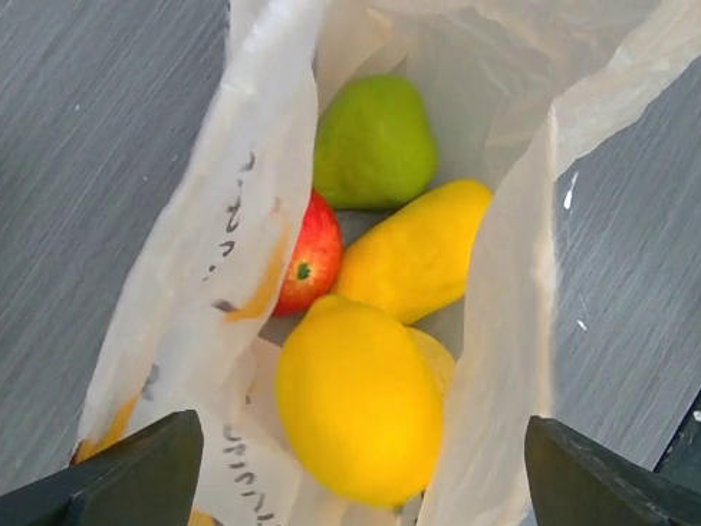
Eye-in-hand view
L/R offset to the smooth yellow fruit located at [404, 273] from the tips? Right by 2.1 centimeters
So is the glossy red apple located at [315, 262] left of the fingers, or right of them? Left
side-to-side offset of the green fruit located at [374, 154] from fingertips Right by 0.5 centimeters
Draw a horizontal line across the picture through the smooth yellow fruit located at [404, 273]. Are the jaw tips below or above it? Below
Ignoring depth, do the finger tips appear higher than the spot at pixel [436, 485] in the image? Yes
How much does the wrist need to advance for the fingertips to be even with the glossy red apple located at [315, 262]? 15.4 centimeters
